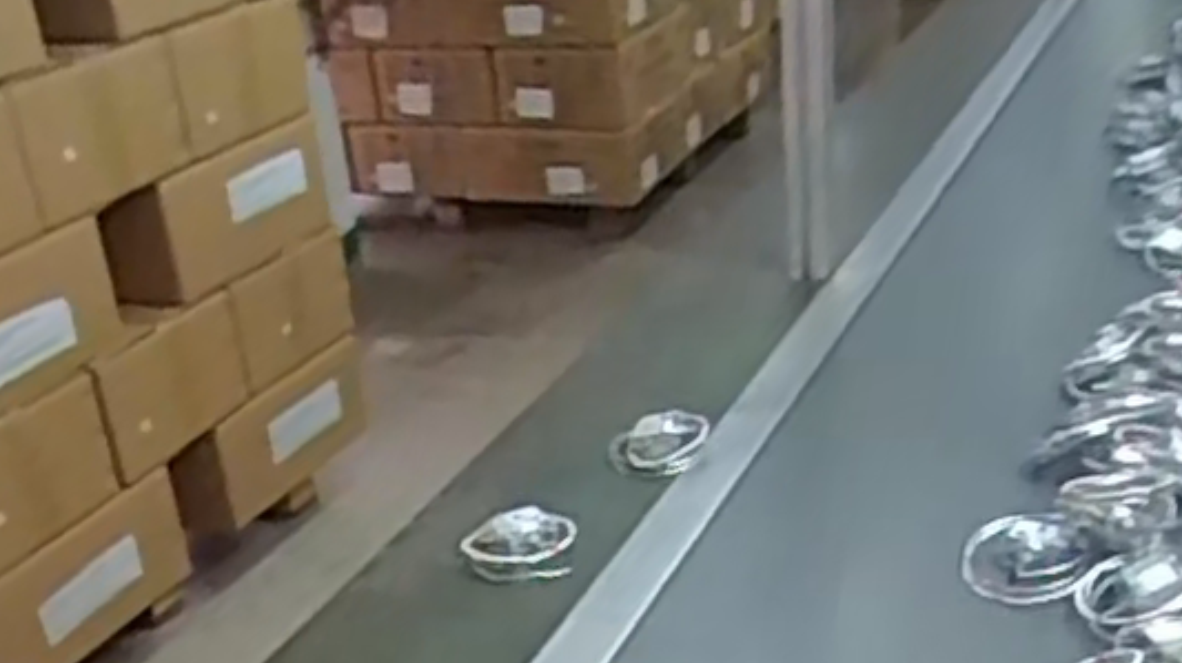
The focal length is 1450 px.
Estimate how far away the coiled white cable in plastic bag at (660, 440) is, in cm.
119.9
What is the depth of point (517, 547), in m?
1.083
